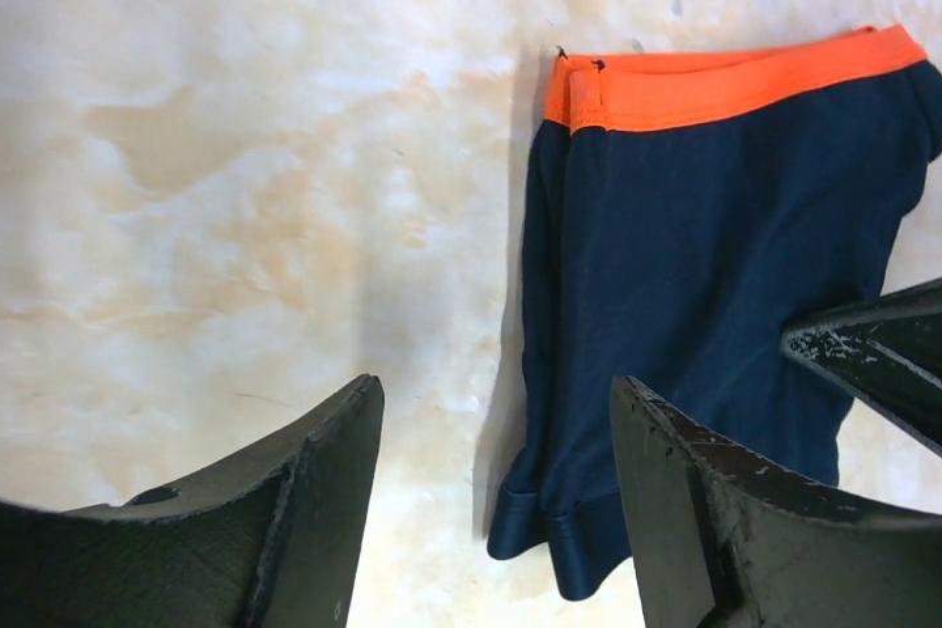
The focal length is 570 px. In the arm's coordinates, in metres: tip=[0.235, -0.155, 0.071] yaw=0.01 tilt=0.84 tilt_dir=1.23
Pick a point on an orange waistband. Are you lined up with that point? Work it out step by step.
Orange waistband: at (622, 92)
Going straight down, the gripper lands at: (436, 353)
Error right in the image ≈ 0.062 m
Error up in the image ≈ 0.092 m
Image right, in the arm's axes = (cos(yaw), sin(yaw)) = (cos(0.01), sin(0.01)) = (1.000, 0.010)
Image up, in the arm's axes = (-sin(yaw), cos(yaw)) = (-0.010, 1.000)
Move = error right × image right + error up × image up = 0.062 × (1.000, 0.010) + 0.092 × (-0.010, 1.000) = (0.061, 0.093) m
Target = tip + move = (0.235, -0.155) + (0.061, 0.093) = (0.296, -0.062) m
Length of the move = √(0.061² + 0.093²) = 0.111 m
Lined up (within 0.02 m)? 0.111 ≥ 0.02, so no
